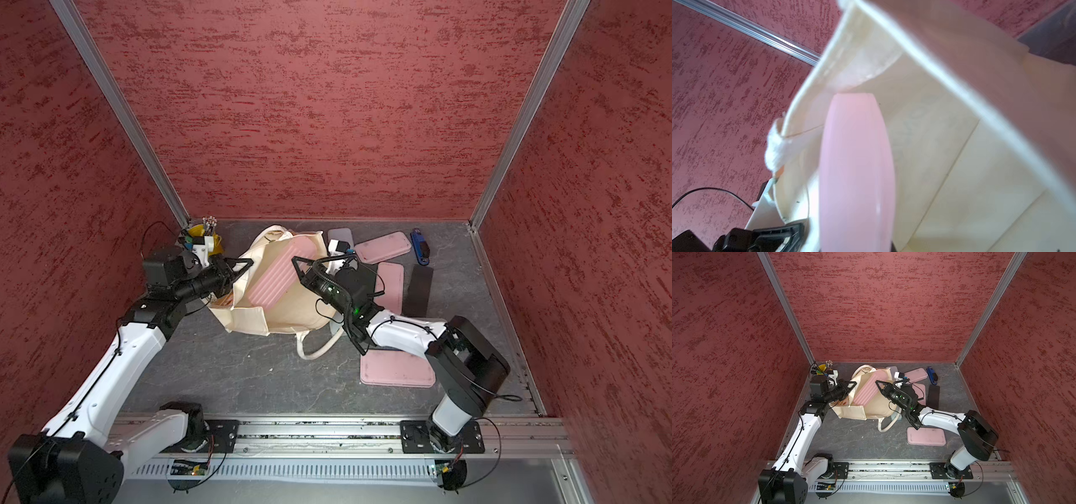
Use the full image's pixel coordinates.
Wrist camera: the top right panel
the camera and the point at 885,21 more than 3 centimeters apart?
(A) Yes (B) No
A
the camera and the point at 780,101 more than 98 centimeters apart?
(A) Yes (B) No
B
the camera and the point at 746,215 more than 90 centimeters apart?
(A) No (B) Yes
A
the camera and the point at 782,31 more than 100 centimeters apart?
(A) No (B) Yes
A
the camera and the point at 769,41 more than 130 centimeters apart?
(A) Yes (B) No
B
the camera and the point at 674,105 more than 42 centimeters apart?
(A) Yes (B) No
A
